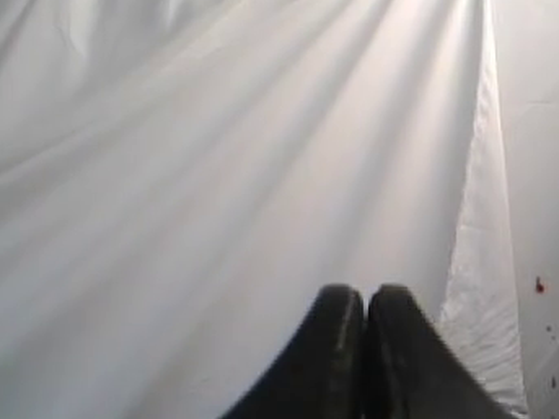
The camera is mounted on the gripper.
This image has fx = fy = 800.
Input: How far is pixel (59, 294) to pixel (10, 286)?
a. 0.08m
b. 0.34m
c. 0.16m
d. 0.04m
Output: a.
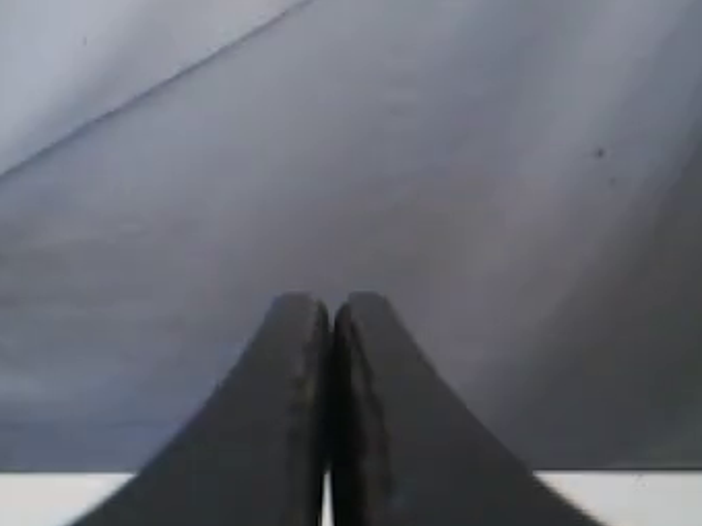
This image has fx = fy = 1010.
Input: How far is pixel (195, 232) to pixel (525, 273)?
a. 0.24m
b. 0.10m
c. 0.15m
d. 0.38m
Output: d.
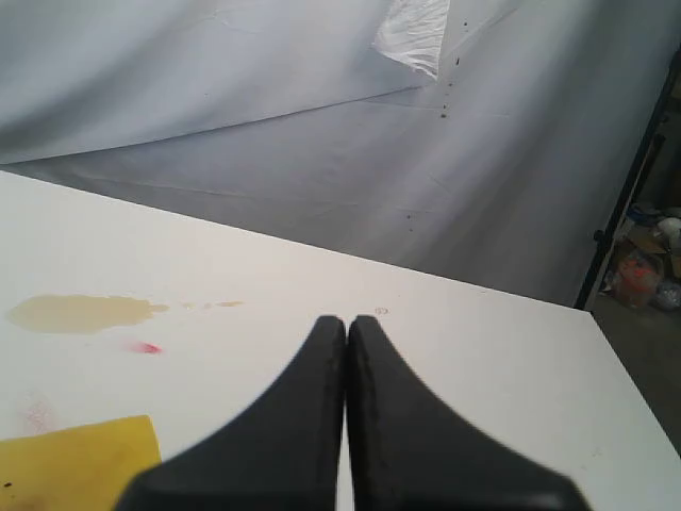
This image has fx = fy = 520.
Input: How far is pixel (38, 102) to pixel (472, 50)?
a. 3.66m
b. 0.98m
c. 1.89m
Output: b.
